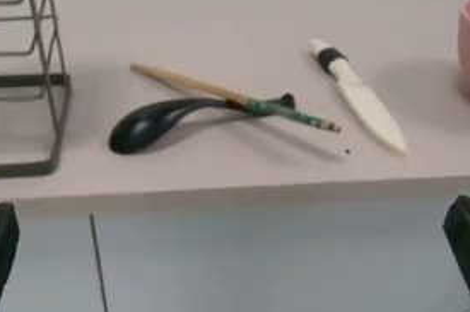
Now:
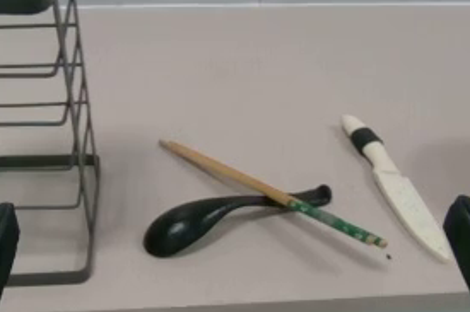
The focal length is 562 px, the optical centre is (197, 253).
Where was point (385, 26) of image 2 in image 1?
out of view
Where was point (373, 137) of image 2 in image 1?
[338, 55]
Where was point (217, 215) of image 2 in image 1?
[180, 114]
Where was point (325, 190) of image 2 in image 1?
[289, 98]
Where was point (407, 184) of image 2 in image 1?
[370, 92]
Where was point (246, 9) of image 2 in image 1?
out of view
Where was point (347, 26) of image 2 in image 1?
out of view
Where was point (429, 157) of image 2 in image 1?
[395, 74]
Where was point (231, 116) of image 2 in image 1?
[203, 45]
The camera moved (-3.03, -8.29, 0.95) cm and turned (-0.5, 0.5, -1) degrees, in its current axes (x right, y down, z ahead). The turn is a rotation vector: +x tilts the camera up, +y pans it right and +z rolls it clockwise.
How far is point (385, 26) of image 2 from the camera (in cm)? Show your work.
Same point in image 1: out of view, so can't triangulate
Estimated depth: about 78.2 cm
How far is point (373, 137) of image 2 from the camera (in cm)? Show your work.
Same point in image 1: (338, 55)
Lens distortion: small
With the camera's turn undone = (338, 55) rotated by (0.5, -0.5, 1) degrees = (337, 52)
Shift in y = 52 - 137 = -85 px
Pixels from centre = 52 - 253 = -201 px
Depth = (focal length * move down - pixels from centre * move ahead) / shift = (562 * (-8.29) - (-201) * 0.95) / (-85) = (-4658.98 - (-190.95)) / (-85) = -4468.03 / (-85) = 52.6 cm
